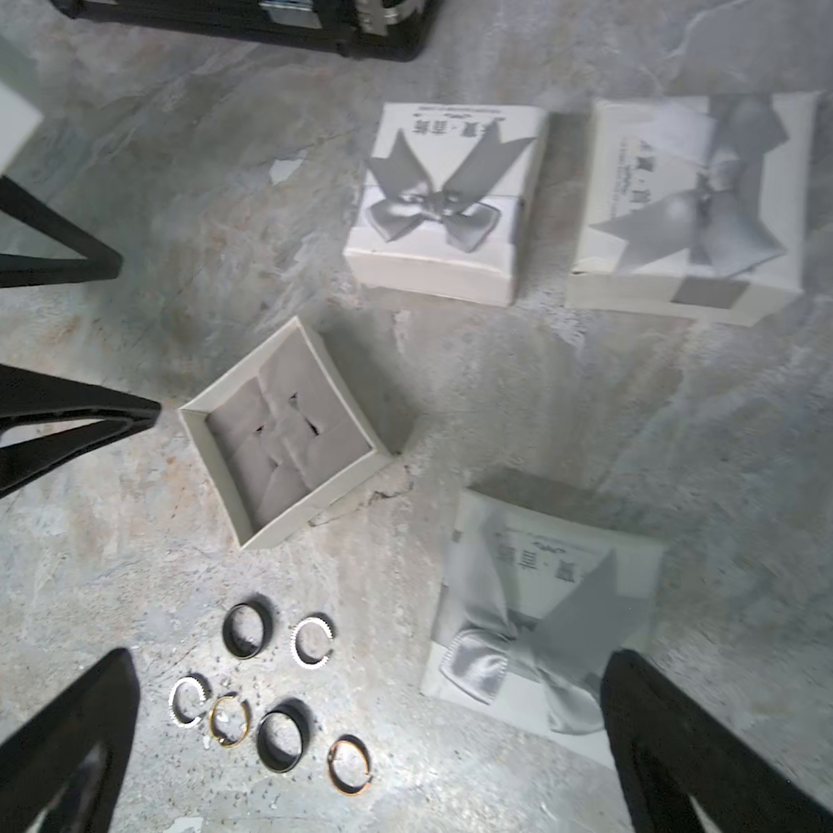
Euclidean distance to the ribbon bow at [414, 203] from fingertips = 17 cm
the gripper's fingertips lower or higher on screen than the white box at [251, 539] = lower
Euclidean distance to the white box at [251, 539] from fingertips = 12 cm
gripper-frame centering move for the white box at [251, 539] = left: 5 cm, down: 5 cm
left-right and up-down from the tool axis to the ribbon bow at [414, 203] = right: 2 cm, up: 7 cm
